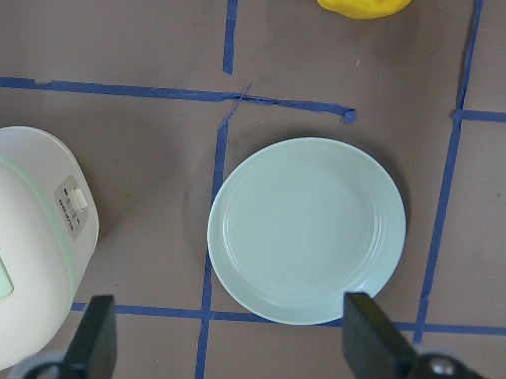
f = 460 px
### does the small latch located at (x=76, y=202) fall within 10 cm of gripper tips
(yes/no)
no

